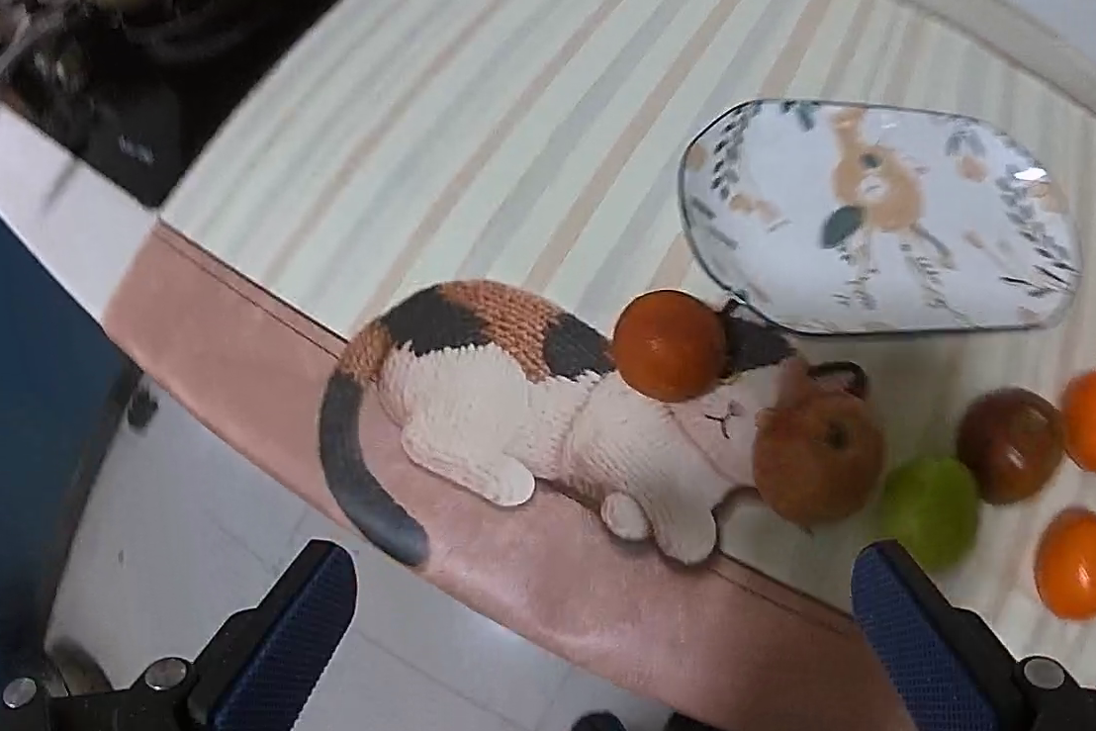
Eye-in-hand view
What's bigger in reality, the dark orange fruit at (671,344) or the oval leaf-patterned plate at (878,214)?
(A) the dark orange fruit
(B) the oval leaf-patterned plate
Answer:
B
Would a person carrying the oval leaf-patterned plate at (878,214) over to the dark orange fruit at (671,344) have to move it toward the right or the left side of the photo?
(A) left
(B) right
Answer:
A
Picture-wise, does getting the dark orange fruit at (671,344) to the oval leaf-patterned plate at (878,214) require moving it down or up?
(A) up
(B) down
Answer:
A
